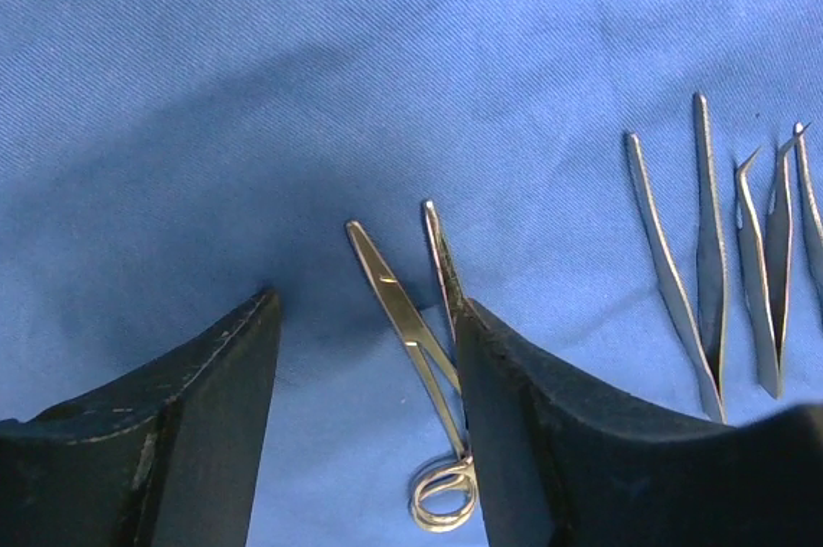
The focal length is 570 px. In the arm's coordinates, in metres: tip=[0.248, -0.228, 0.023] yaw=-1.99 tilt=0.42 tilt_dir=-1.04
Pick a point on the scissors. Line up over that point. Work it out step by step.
Scissors: at (457, 475)
Where the gripper would land: (362, 302)
Gap right in the picture ≈ 0.033 m
Gap up in the picture ≈ -0.082 m
Picture right, in the arm's axes = (cos(yaw), sin(yaw)) = (cos(-1.99), sin(-1.99)) = (-0.407, -0.913)
Picture up, in the arm's axes = (-sin(yaw), cos(yaw)) = (0.913, -0.407)
Move = gap right × picture right + gap up × picture up = 0.033 × (-0.407, -0.913) + (-0.082) × (0.913, -0.407) = (-0.088, 0.003) m
New position = tip + move = (0.248, -0.228) + (-0.088, 0.003) = (0.160, -0.225) m
Length of the move = √((-0.088)² + 0.003²) = 0.088 m
Lined up before moving (within 0.02 m)? 0.088 ≥ 0.02, so no
